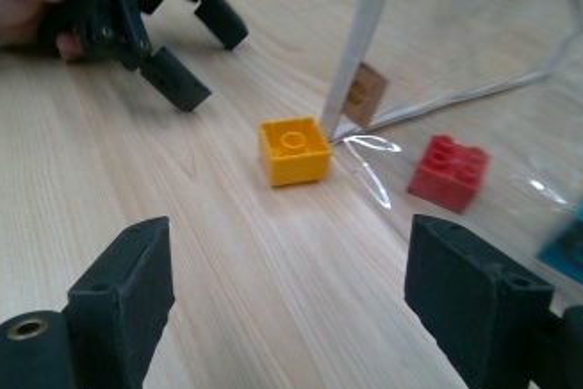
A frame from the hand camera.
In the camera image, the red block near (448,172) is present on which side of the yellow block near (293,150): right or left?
right
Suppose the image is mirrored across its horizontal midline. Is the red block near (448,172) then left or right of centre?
right
